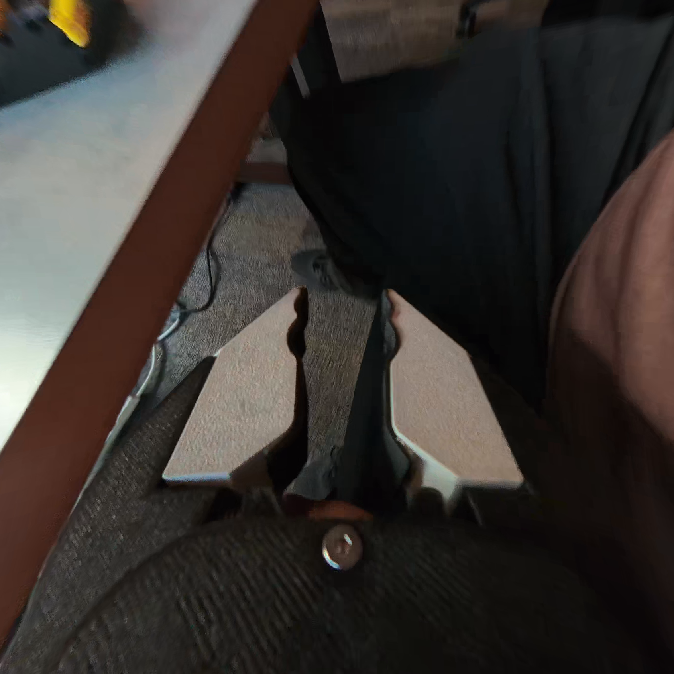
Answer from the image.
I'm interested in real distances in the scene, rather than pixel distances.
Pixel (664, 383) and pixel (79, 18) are 25 centimetres apart.
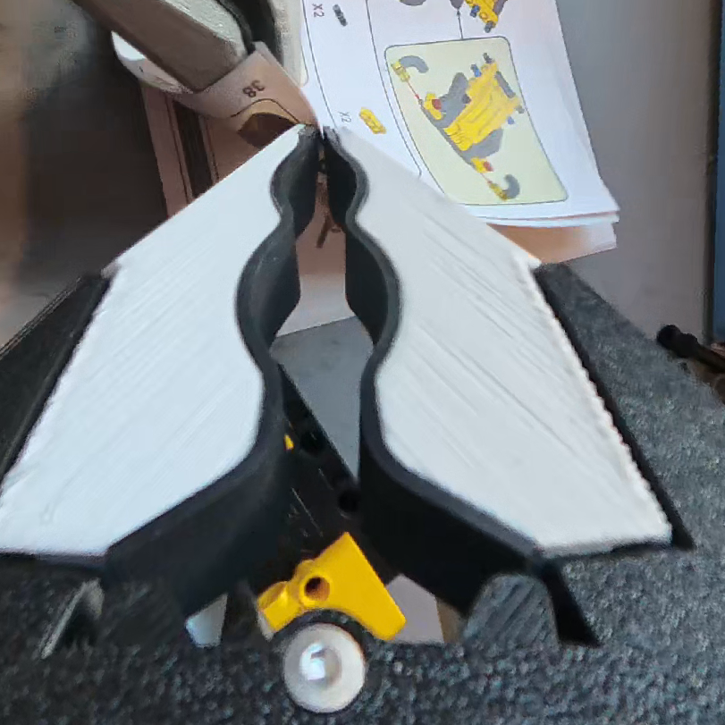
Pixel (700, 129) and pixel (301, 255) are 14 centimetres apart.
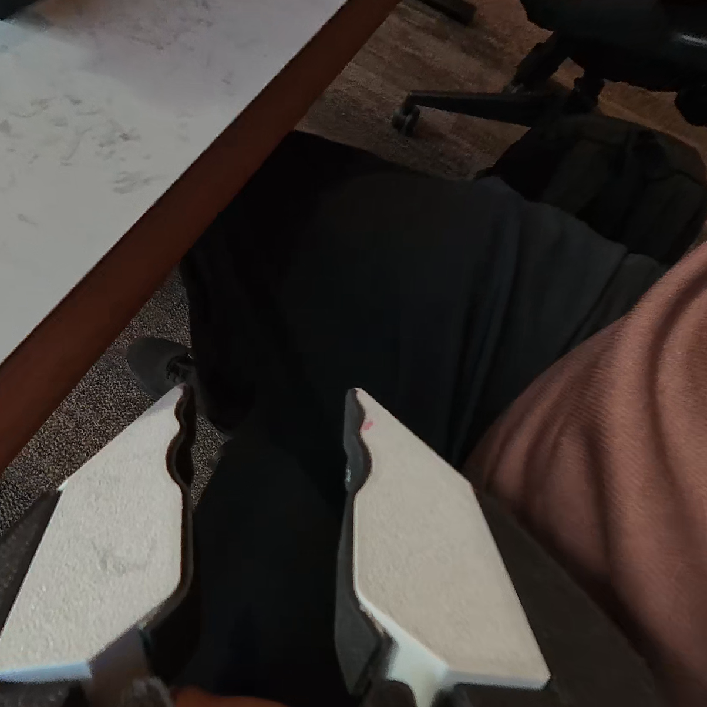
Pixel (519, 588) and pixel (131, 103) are 15 centimetres apart.
